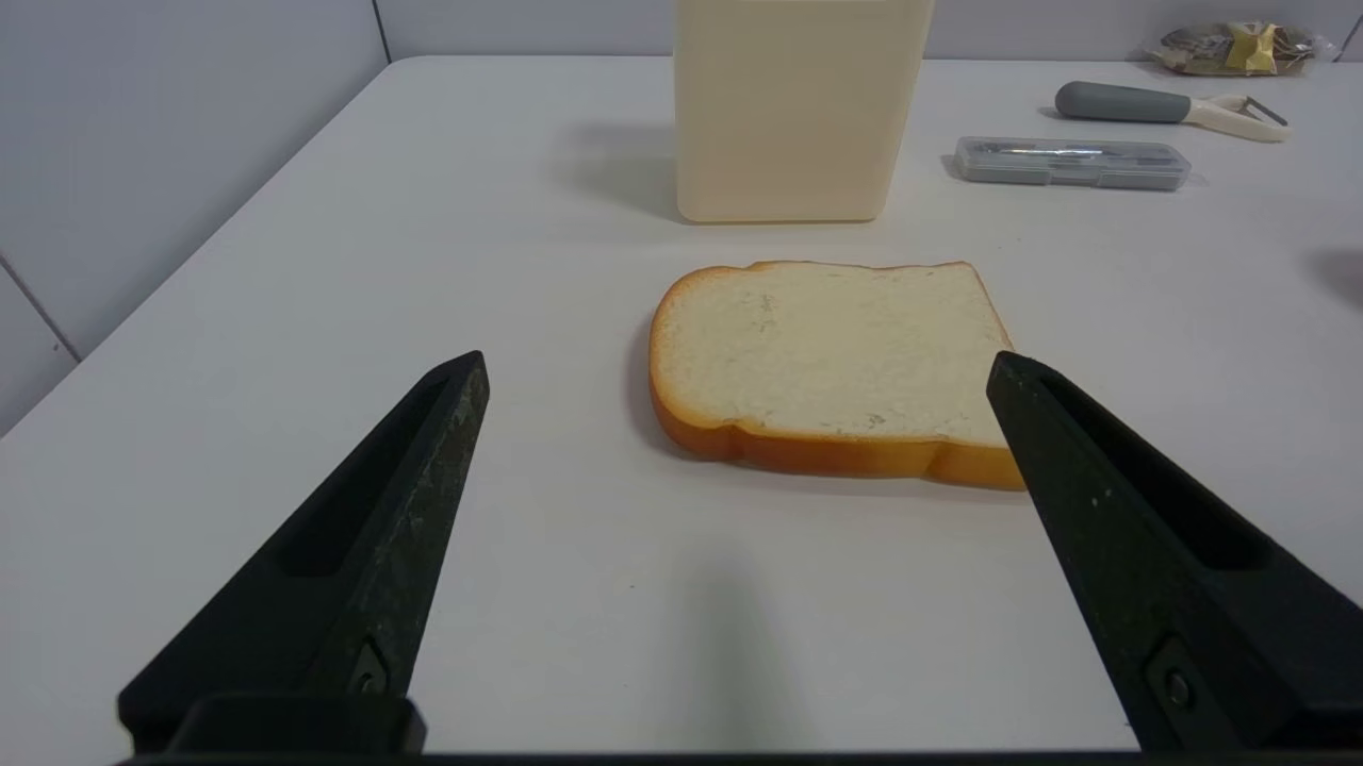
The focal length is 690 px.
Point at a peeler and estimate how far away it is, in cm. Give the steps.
Position in the image: (1086, 99)
Opposite edges: (1057, 93), (1286, 122)
Span in pixels = √((1286 - 1057)² + (122 - 93)²) = 231 px
Physical span ≈ 15.2 cm
Distance from the camera = focal length × physical span / span in pixels = 690 × 15.2 / 231 = 45.4 cm
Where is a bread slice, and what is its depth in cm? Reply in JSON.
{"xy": [821, 360], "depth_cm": 24.5}
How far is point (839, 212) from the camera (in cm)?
35.4
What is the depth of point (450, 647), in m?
0.186
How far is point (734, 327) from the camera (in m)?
0.258
